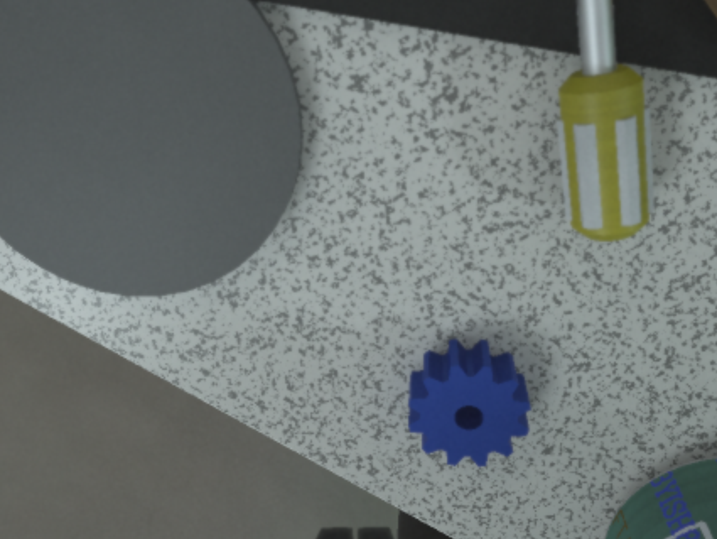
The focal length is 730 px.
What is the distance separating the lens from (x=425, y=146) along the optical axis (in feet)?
0.63

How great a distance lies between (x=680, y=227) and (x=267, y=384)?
0.427 ft

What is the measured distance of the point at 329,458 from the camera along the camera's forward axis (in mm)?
239

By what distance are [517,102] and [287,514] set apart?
507mm

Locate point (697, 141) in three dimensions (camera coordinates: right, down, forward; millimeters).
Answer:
(88, -33, 186)

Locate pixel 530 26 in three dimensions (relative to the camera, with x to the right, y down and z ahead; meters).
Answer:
(0.042, -0.060, 0.176)

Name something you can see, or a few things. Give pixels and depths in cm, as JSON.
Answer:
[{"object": "screwdriver", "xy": [603, 122], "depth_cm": 16.4}, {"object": "gear", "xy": [468, 386], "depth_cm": 20.5}, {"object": "coaster", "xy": [115, 115], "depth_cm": 19.1}]

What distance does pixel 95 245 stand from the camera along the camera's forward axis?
8.17 inches

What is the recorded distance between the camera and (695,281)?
0.662ft

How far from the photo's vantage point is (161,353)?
22.8cm

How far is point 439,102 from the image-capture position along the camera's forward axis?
188 millimetres

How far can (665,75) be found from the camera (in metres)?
0.18

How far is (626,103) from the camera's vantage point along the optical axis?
0.16 metres

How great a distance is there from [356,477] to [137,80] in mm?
141
